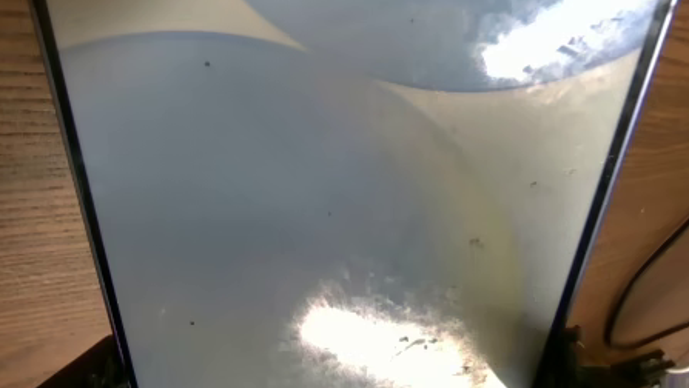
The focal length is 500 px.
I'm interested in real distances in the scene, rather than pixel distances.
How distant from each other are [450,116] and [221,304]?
46 mm

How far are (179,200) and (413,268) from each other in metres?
0.036

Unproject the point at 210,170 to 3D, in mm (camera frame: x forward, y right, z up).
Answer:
(69, -19, 3)

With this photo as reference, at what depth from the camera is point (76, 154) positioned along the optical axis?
0.220ft

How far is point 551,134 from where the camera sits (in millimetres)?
68

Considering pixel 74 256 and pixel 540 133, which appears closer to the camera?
pixel 540 133

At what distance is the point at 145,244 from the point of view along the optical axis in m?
0.074

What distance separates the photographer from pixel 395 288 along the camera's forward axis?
80 millimetres

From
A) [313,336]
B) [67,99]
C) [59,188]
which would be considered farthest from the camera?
[59,188]

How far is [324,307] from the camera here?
0.267 ft

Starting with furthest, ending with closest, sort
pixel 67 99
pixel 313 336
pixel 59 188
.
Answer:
pixel 59 188 > pixel 313 336 > pixel 67 99

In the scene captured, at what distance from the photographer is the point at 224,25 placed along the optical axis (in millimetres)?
60

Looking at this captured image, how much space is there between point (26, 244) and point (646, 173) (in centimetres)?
31.2

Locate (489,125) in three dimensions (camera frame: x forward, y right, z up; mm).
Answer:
(67, 19, 9)

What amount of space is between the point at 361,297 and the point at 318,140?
0.028 m

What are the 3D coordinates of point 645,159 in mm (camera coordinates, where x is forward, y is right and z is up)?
(285, 166, 19)

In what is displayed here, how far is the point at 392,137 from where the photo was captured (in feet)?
0.221

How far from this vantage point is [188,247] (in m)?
0.075

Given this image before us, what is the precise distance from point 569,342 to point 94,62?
0.087 meters

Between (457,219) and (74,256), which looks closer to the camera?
(457,219)

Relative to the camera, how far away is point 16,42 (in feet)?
0.404

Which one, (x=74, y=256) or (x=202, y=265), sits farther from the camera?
(x=74, y=256)

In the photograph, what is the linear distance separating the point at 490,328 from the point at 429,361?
12 millimetres
